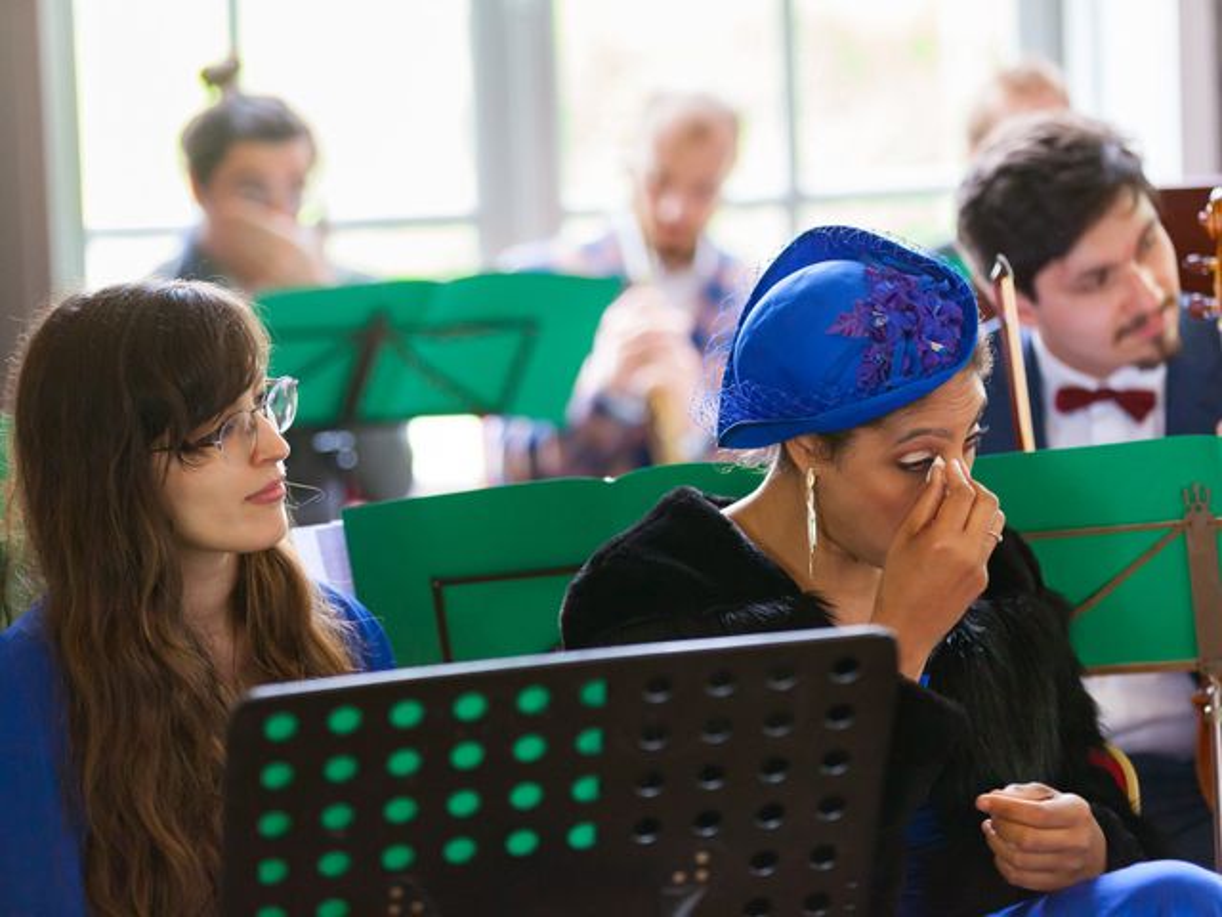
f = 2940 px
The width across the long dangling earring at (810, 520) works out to 1 cm.
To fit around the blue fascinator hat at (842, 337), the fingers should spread 22 cm.
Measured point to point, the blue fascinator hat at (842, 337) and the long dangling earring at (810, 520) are 17 cm apart.
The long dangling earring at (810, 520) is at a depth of 241 cm.
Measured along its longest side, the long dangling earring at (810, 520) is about 9 cm.
